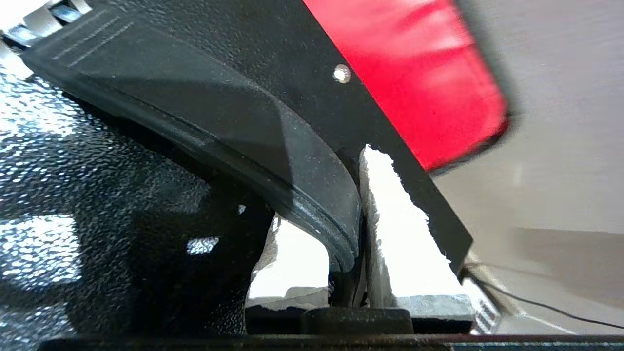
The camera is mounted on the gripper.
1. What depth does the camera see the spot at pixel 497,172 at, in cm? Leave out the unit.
31.2
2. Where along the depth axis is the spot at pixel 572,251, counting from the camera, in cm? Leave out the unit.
34.6
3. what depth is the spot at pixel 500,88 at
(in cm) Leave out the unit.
23.8
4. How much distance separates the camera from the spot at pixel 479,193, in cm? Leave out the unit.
35.4
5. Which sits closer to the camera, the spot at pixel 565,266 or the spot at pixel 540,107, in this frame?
spot at pixel 540,107
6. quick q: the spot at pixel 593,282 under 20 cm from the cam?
No.
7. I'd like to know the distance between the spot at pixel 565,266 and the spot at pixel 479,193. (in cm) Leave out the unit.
15.0
